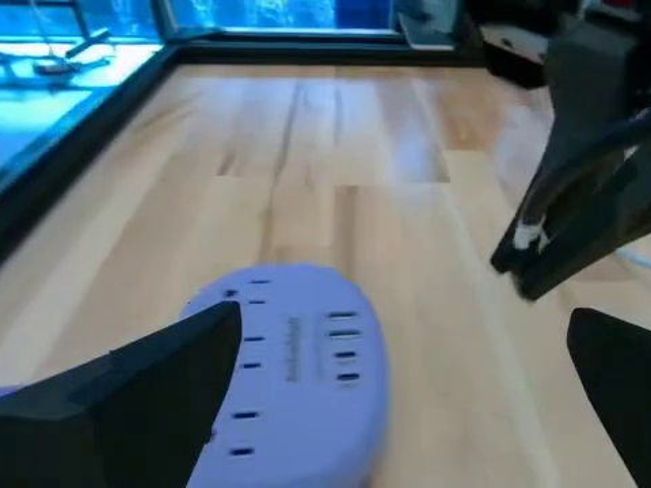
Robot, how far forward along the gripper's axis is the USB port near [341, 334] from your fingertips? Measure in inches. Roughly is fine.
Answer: About 3 inches
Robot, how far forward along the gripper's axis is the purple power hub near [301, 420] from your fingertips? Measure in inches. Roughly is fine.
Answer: About 1 inch
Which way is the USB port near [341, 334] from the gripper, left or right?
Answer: Left
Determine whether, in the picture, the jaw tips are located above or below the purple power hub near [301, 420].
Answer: Above
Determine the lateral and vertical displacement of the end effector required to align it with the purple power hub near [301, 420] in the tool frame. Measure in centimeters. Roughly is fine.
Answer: 3 centimeters left, then 6 centimeters down
